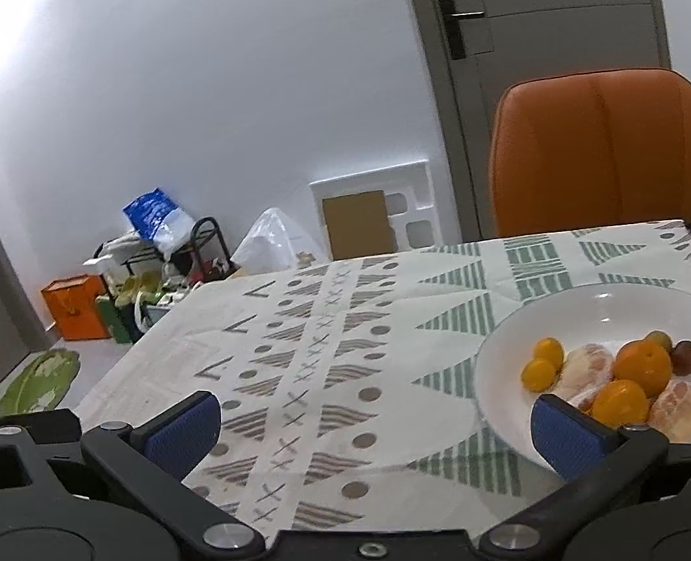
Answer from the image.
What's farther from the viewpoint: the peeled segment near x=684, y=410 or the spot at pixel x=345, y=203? The spot at pixel x=345, y=203.
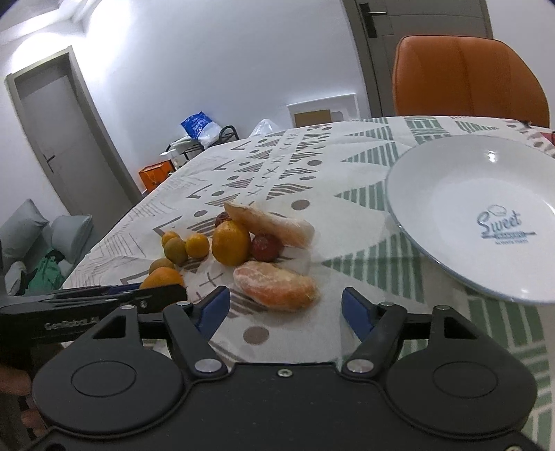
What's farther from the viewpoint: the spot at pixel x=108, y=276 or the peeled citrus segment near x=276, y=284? The spot at pixel x=108, y=276.
